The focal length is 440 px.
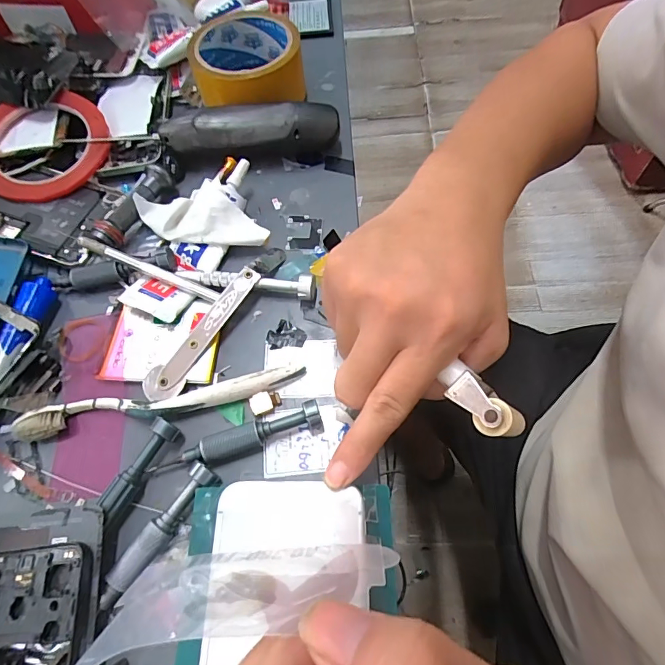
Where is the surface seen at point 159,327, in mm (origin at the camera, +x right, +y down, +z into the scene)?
(-119, -3, 303)

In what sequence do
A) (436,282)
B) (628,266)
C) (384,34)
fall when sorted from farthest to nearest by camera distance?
(384,34) > (628,266) > (436,282)

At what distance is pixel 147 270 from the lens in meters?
0.311

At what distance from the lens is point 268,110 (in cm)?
34.9

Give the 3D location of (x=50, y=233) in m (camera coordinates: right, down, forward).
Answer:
(-0.219, -0.077, 0.341)

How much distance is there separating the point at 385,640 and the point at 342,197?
30.7 cm

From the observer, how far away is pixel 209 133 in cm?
35.2

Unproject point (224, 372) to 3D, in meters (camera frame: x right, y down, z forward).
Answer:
(-0.072, 0.026, 0.292)

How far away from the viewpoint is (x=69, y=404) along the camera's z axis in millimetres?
279

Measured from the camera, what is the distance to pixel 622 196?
1.210 meters

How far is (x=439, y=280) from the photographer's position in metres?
0.206

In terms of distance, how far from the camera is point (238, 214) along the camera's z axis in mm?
328

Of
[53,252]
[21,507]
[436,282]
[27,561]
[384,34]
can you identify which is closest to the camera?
[436,282]

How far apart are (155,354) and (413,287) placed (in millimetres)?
184

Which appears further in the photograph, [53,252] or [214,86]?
[214,86]

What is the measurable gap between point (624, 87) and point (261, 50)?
0.308m

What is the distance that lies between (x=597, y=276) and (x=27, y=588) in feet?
4.127

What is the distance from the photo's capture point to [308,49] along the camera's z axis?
450 millimetres

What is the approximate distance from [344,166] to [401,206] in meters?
0.142

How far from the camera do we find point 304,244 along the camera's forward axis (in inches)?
13.18

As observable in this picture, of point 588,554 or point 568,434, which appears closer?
point 588,554

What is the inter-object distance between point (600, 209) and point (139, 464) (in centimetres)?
133.5
